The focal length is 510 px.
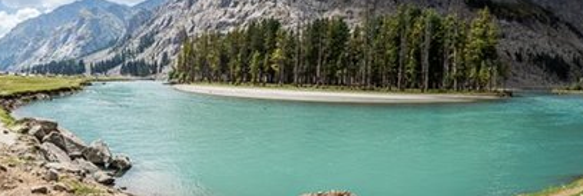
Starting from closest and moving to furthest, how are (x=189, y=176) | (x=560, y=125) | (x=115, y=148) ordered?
(x=189, y=176) < (x=115, y=148) < (x=560, y=125)

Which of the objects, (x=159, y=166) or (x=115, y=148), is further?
(x=115, y=148)

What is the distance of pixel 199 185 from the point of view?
2567 centimetres

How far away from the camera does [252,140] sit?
1653 inches

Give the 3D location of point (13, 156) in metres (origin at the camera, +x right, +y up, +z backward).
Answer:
(-13.19, -2.77, -25.32)

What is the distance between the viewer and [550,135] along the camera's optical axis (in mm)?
47602

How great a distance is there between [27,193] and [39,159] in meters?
11.7

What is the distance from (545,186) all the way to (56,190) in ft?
71.1

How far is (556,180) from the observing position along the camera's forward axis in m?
26.2

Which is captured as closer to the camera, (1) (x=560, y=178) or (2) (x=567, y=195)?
(2) (x=567, y=195)

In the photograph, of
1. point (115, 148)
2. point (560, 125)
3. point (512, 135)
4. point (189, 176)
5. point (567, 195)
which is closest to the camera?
point (567, 195)

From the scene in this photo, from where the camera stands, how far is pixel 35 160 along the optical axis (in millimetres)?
25352

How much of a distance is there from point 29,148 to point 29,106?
5595 centimetres

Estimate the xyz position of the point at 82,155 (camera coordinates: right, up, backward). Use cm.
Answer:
(-1204, -328, -3045)

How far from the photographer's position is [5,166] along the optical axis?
21101mm

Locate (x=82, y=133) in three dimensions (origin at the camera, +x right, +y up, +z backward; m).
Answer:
(-18.28, -3.09, -46.14)

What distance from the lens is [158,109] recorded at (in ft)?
249

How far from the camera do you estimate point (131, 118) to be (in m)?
62.2

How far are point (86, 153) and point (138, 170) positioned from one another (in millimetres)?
3555

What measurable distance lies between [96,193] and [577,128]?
174 ft

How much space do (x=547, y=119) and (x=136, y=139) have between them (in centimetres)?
5236

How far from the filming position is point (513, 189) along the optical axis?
2434 centimetres

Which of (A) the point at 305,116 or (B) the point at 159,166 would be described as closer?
(B) the point at 159,166
